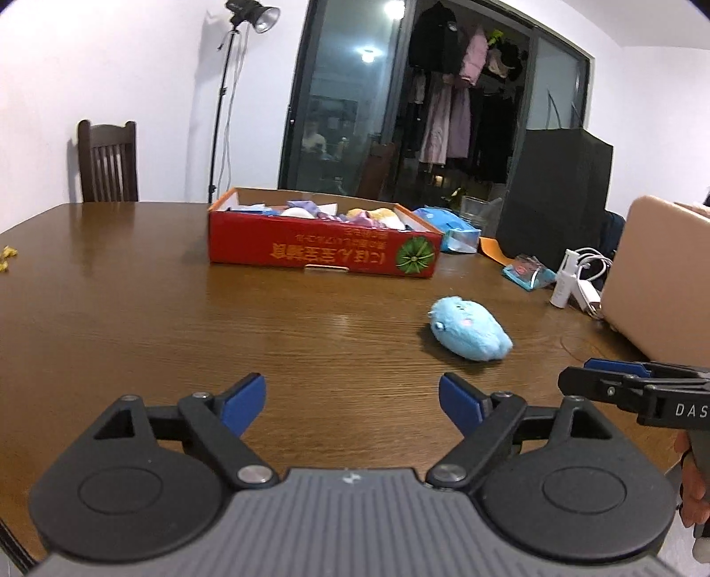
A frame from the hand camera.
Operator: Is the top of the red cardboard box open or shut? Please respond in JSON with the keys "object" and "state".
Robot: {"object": "red cardboard box", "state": "open"}
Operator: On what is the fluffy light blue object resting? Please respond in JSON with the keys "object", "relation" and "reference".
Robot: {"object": "fluffy light blue object", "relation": "on", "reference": "brown wooden table"}
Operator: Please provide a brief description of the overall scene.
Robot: The photo shows an indoor room with white walls, in which a large brown table holds a red box of assorted items, a fluffy light blue object and several other articles. Behind the table are a dark wooden chair, a lamp on a tall stand and a glass-fronted area with clothes hanging inside. Dark gripper parts with blue pads occupy the foreground, and part of another device and a hand are visible at the right edge.
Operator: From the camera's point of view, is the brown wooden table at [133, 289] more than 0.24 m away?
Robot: yep
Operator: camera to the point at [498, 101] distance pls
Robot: 2.829 m
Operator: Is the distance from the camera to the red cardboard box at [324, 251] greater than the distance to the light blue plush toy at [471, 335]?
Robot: yep
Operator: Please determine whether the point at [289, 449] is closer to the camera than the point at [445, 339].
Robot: yep
